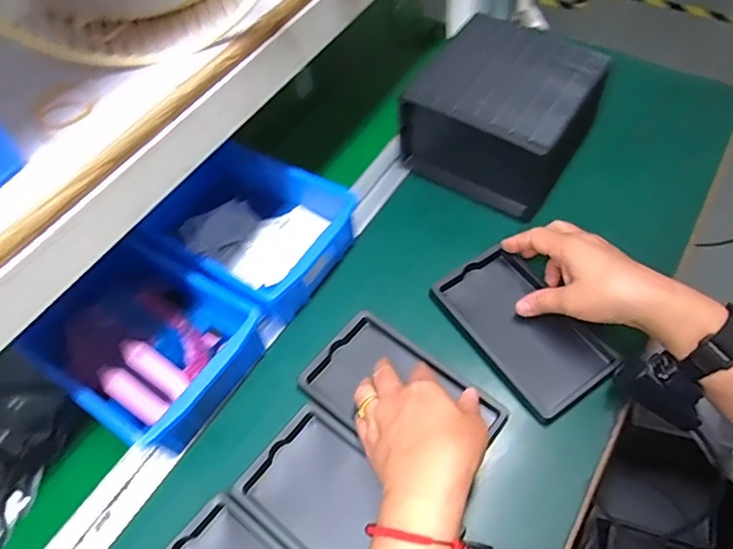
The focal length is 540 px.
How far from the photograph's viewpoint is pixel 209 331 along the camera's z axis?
50.2cm

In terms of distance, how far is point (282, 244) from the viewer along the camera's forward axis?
549mm

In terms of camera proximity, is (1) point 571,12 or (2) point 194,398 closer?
(2) point 194,398

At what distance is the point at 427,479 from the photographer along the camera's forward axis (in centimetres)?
33.2

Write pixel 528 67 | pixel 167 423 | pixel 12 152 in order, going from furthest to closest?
pixel 528 67, pixel 167 423, pixel 12 152

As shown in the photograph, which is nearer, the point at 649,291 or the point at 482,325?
the point at 649,291

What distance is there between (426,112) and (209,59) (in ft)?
0.757

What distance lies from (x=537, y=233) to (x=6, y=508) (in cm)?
48.7

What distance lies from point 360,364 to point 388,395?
82 millimetres

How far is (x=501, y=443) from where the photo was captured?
1.446 feet

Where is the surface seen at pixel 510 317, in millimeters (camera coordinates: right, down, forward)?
(136, 40, 497)

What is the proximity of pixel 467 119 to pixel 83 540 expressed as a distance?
48.0 cm

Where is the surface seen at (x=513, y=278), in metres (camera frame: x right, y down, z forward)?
(0.146, 0.005, 0.524)

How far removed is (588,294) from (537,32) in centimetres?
46.7

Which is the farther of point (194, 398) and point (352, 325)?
point (352, 325)

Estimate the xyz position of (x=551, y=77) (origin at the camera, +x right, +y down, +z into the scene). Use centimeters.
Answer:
(18.2, -19.1, 52.5)

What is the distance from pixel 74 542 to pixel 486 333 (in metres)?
0.371

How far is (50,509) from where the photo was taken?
639 mm

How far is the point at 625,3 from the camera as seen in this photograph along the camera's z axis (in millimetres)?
1969

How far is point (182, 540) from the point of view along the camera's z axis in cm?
40.6

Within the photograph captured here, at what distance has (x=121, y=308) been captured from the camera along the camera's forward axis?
0.506 m

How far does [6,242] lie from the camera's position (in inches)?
11.77

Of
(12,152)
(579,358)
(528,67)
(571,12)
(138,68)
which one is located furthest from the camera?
(571,12)
